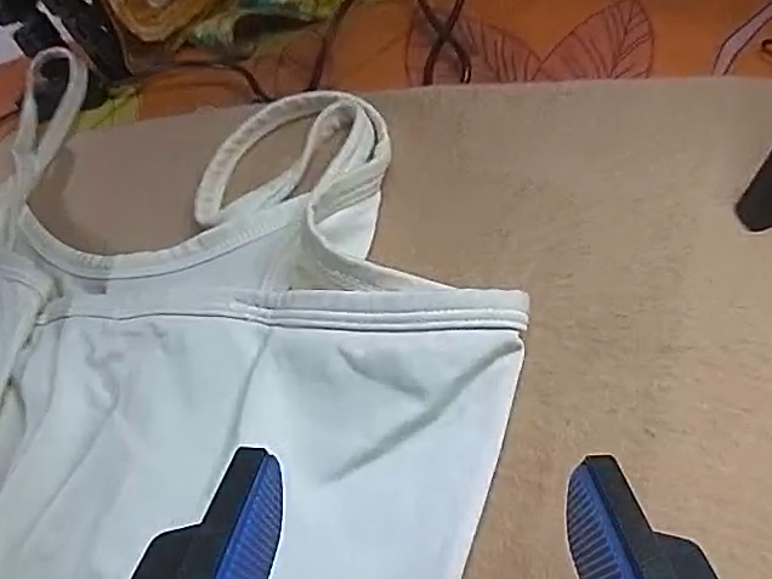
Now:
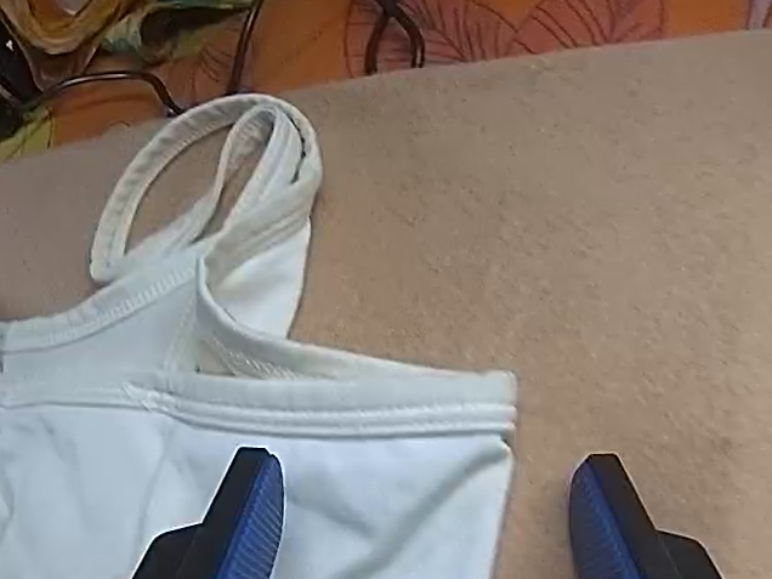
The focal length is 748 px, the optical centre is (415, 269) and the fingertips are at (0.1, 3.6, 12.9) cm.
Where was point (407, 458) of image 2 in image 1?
[454, 343]
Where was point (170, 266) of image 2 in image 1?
[267, 215]
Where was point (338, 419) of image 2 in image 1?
[405, 317]
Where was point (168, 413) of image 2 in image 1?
[265, 322]
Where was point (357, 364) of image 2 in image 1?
[419, 283]
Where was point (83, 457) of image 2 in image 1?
[190, 353]
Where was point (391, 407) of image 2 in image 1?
[444, 309]
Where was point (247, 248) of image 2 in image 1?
[331, 205]
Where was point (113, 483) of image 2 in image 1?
[217, 373]
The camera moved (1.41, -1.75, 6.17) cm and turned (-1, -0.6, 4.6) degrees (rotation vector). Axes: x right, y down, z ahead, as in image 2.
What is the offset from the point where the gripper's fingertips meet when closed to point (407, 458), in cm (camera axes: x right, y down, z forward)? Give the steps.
In image 1: (454, 343)
Lens distortion: small
Corrected for the turn = (454, 343) rotated by (1, 0.6, -4.6) degrees = (467, 326)
Parallax in y = 326 - 458 = -132 px
Pixels from centre = 326 - 269 = 57 px
Depth = (focal length * move down - pixels from centre * move ahead) / parallax = (748 * (-1.75) - 57 * 6.17) / (-132) = (-1309 - 351.69) / (-132) = -1660.69 / (-132) = 12.6 cm
Right of the camera = (x - centre x) * depth / focal length = (407 - 415) * 12.6 / 748 = -0.1 cm
Down from the camera = (y - centre y) * depth / focal length = (458 - 269) * 12.6 / 748 = 3.2 cm
Offset = (right, down, depth) - fingertips = (-0.1, 3.2, 12.6) - (0.1, 3.6, 12.9) = (-0.2, -0.4, -0.3) cm
Between the fingers? yes
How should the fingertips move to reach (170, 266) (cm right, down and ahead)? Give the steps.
In image 1: (267, 215)
Lens distortion: small
Corrected for the turn = (267, 215) rotated by (1, 0.6, -4.6) degrees = (271, 214)
Parallax in x = 271 - 170 = 101 px
Pixels from centre = 271 - 415 = -144 px
Depth = (focal length * move right - pixels from centre * move ahead) / parallax = (748 * 1.41 - (-144) * 6.17) / 101 = (1054.68 - (-888.48)) / 101 = 1943.16 / 101 = 19.2 cm
Right of the camera ≈ -6.5 cm
Down from the camera ≈ -0.1 cm
Offset = (right, down, depth) - fingertips = (-6.5, -0.1, 19.2) - (0.1, 3.6, 12.9) = (-6.6, -3.7, 6.3) cm
Between the fingers? no
